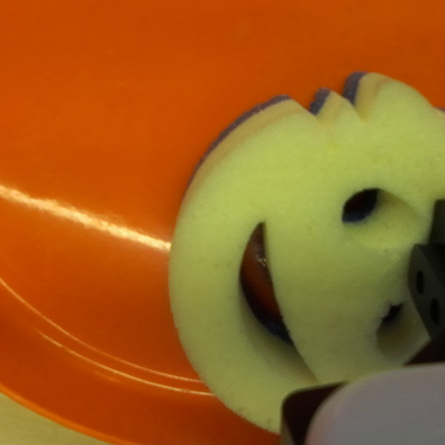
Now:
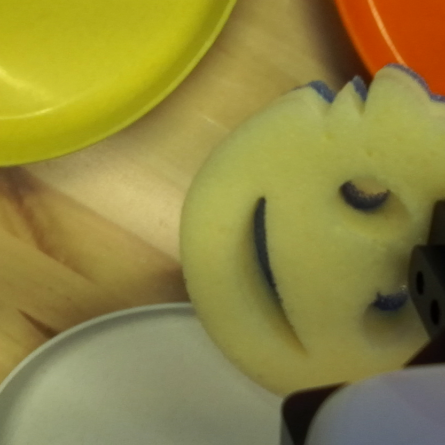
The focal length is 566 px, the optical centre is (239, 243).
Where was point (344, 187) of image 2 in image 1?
moved
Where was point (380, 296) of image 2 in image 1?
moved
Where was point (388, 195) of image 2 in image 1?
moved
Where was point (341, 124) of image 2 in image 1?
moved
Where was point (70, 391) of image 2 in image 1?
out of view
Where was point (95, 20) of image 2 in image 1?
out of view
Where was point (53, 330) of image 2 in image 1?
out of view
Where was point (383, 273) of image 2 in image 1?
moved
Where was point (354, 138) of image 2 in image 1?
moved
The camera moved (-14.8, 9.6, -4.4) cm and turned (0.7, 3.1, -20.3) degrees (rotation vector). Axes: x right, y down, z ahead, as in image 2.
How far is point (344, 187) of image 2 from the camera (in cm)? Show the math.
Match in image 1: it moved, so can't triangulate
Estimated depth ≈ 15.9 cm
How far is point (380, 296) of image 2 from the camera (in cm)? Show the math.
Match in image 1: it moved, so can't triangulate
Estimated depth ≈ 16.6 cm
